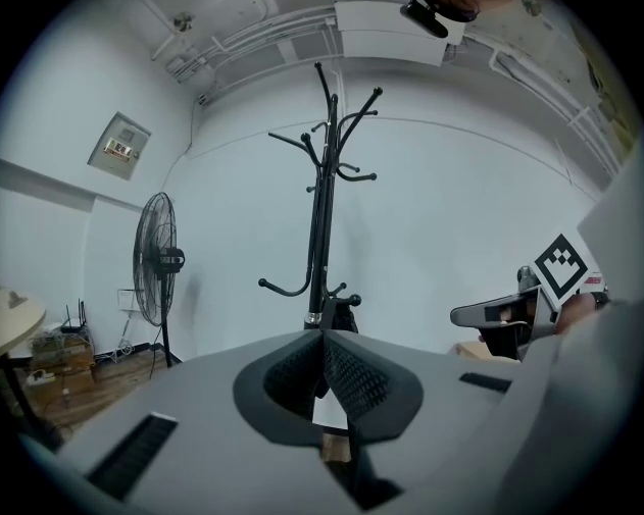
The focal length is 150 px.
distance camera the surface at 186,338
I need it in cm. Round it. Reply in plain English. 101 cm.
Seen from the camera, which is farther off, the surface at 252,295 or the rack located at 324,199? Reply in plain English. Probably the surface at 252,295.
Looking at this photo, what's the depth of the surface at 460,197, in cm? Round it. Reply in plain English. Close to 70 cm.
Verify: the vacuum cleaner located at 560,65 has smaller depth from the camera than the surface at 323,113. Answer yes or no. I don't see the vacuum cleaner anywhere in the frame.
